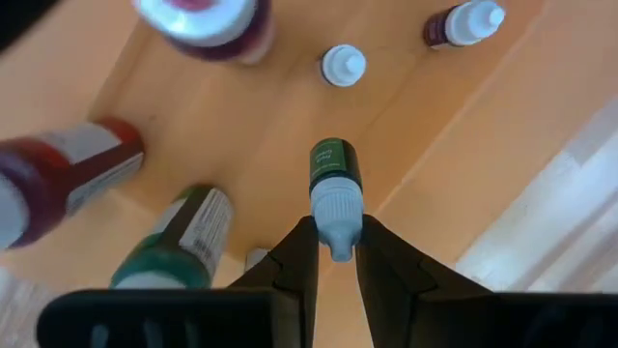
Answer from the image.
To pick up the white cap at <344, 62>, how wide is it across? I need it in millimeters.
Approximately 19 millimeters.
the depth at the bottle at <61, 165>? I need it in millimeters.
Approximately 113 millimeters.
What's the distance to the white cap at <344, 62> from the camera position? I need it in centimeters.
Approximately 13.3 centimeters.
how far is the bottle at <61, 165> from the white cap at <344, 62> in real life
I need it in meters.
Approximately 0.116 meters.
